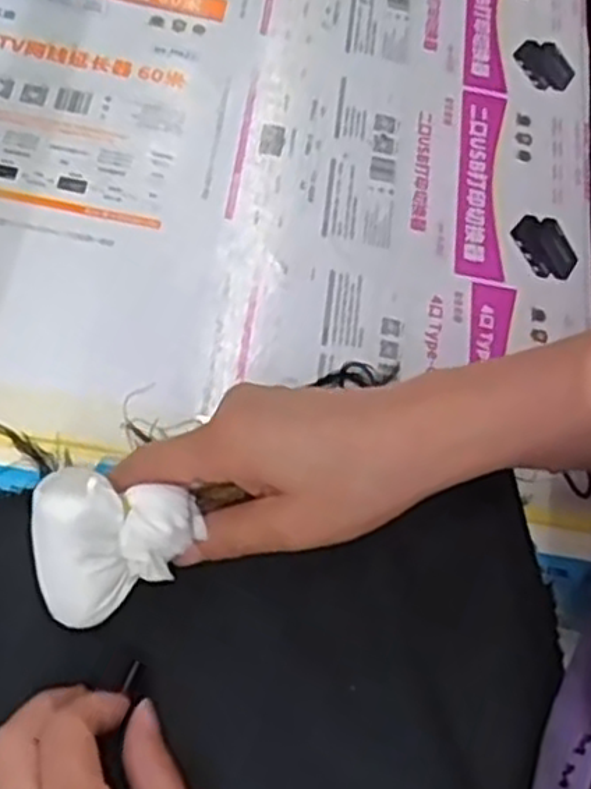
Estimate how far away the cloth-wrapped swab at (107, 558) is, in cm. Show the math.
Edge pixels: (31, 538), (204, 538)
Real span ~ 6.5 cm
Apparent span = 204 - 31 = 173 px
Focal length ~ 900 px
Depth = focal length * real span / apparent span = 900 * 6.5 / 173 = 33.8 cm
